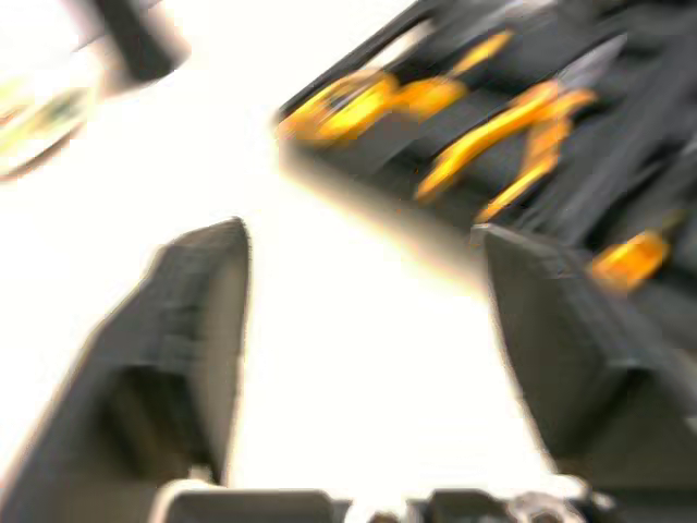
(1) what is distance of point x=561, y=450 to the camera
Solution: 71mm.
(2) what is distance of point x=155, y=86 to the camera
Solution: 444mm.
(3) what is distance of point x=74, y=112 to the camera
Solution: 418mm.
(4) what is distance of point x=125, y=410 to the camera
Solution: 65mm.
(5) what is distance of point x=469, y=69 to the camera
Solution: 280mm.
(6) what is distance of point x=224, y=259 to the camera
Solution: 72mm.
